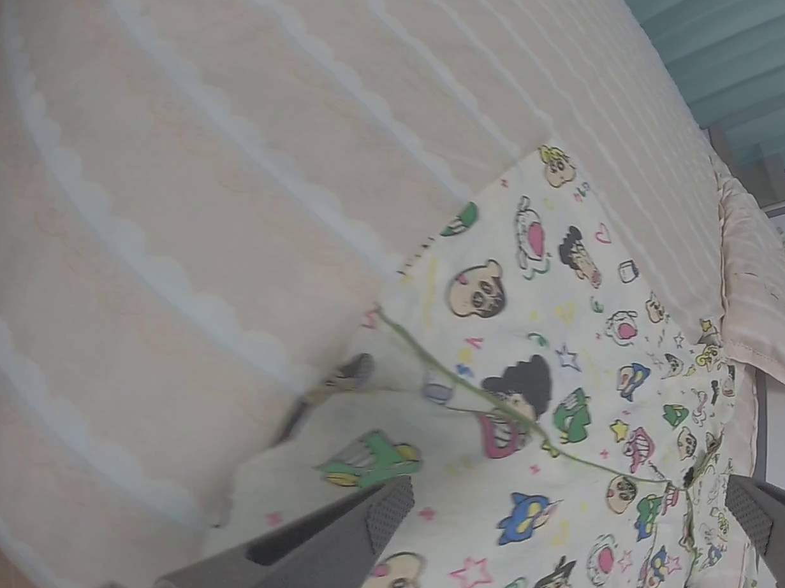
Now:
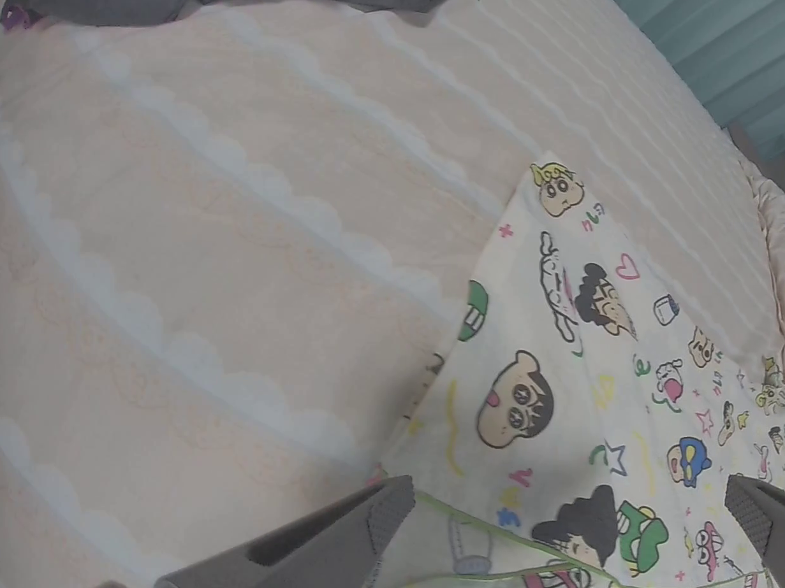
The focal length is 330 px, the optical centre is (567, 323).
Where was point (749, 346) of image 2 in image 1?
[687, 304]
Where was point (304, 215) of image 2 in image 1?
[369, 103]
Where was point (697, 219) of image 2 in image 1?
[655, 190]
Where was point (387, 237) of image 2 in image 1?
[421, 131]
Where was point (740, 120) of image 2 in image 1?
[721, 123]
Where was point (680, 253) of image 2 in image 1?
[634, 208]
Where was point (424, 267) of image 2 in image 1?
[442, 156]
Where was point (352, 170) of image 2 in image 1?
[402, 84]
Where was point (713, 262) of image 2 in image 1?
[664, 226]
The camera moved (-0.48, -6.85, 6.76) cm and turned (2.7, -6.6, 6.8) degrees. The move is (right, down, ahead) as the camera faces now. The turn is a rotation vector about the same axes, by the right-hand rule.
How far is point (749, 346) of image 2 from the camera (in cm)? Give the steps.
Match in image 1: (687, 304)
Lens distortion: too large to triangulate
Depth ≈ 42.5 cm
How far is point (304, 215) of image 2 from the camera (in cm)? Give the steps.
Match in image 1: (369, 103)
Lens distortion: too large to triangulate
Depth ≈ 11.7 cm
